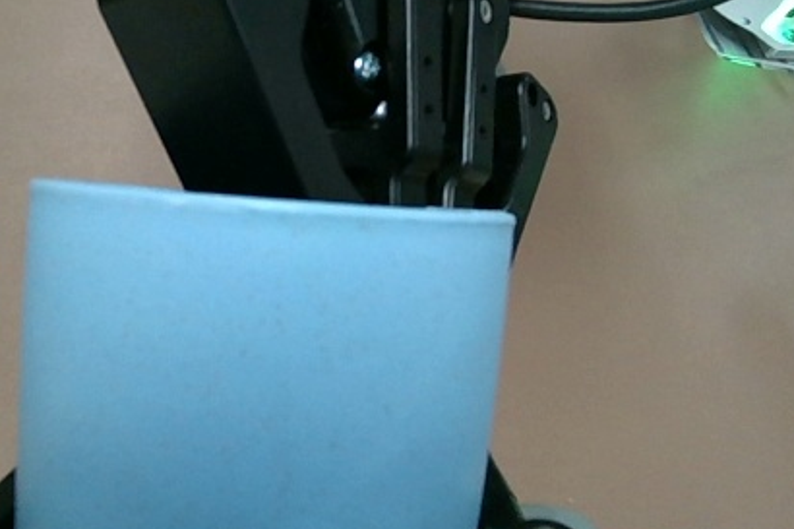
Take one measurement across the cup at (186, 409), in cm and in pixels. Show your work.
Actual size ≈ 7.0 cm
Endpoints: (20, 398), (491, 430)
Size in pixels = sqrt((491 - 20)^2 + (430 - 398)^2) = 472 px
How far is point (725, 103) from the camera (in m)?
0.733
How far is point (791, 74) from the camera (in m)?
0.793
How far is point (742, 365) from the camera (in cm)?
53.0
